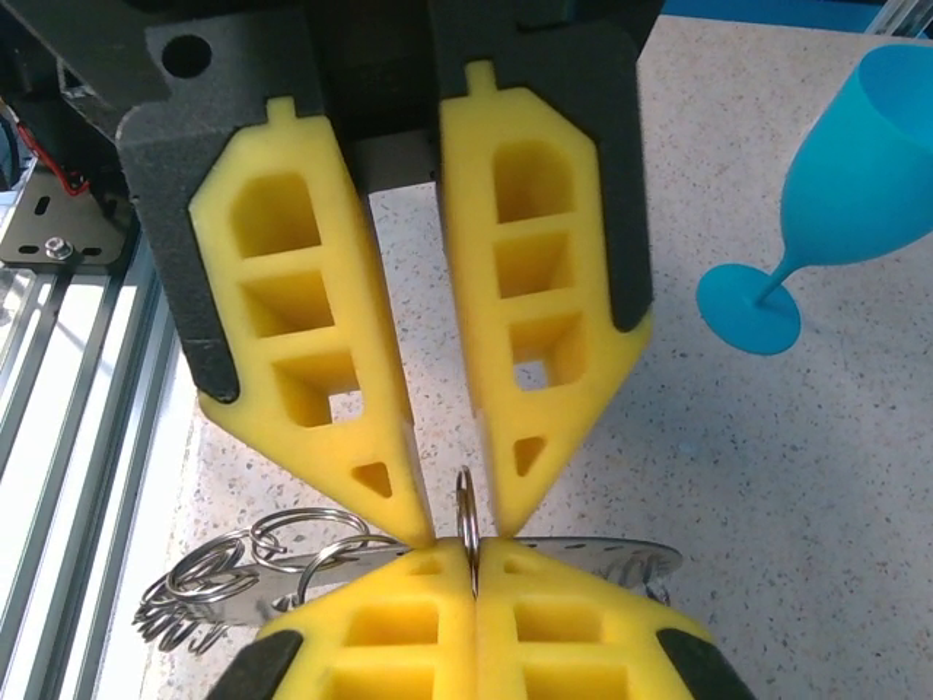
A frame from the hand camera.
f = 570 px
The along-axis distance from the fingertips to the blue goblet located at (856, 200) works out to 0.20 m.
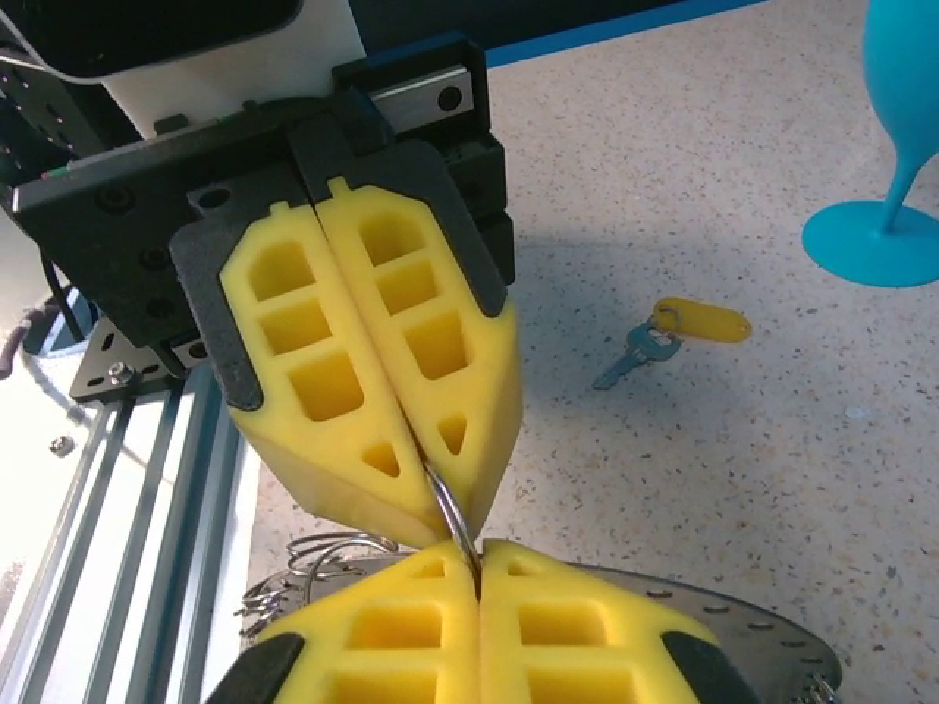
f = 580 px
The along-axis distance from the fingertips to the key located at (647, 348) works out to 0.20 m.
